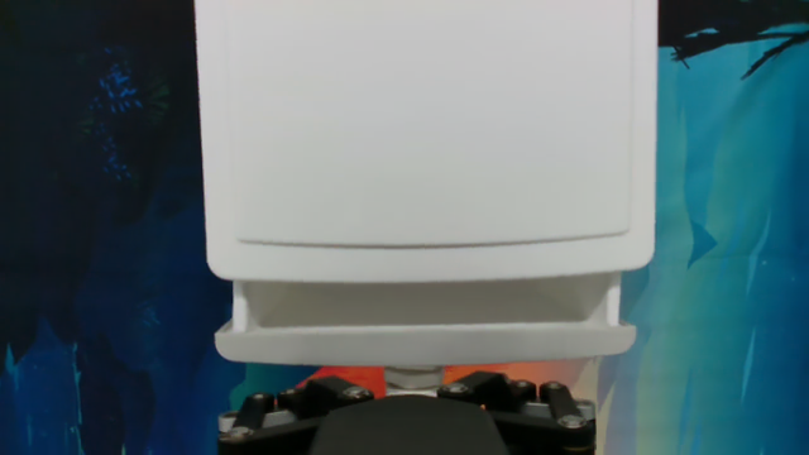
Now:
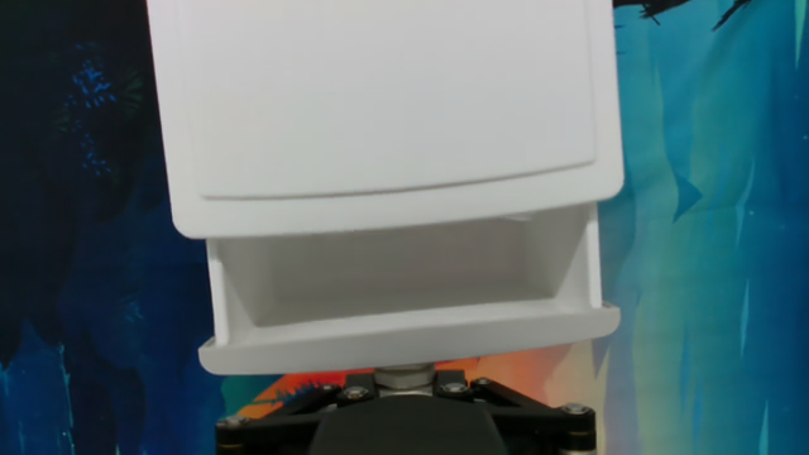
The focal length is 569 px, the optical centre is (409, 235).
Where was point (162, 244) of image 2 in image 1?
[180, 250]
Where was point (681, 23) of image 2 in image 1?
[712, 69]
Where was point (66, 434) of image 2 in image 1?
[74, 429]
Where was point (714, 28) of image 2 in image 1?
[743, 77]
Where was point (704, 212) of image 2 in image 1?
[717, 260]
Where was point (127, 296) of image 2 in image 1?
[141, 301]
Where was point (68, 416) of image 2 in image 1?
[77, 413]
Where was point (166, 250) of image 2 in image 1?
[183, 259]
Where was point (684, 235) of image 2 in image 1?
[695, 280]
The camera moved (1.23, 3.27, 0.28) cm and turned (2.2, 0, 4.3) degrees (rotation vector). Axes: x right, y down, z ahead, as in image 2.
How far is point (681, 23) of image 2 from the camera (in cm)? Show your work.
Same point in image 1: (712, 69)
Lens distortion: small
With the camera's turn undone = (712, 69) rotated by (-2.2, 0, -4.3) degrees = (696, 71)
Shift in y = 71 − 23 = 48 px
Pixels from centre = 71 − 235 = -164 px
Depth = (focal length × move down − pixels from centre × move ahead) / shift = (569 × 3.27 − (-164) × 0.28) / 48 = (1860.63 − (-45.92)) / 48 = 1906.55 / 48 = 39.7 cm
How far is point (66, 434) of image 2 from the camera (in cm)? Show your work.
Same point in image 1: (74, 429)
Lens distortion: small
With the camera's turn undone = (74, 429) rotated by (-2.2, 0, -4.3) degrees = (86, 479)
Shift in y = 479 − 434 = 45 px
Pixels from centre = 479 − 235 = 244 px
Depth = (focal length × move down − pixels from centre × move ahead) / shift = (569 × 3.27 − 244 × 0.28) / 45 = (1860.63 − 68.32) / 45 = 1792.31 / 45 = 39.8 cm
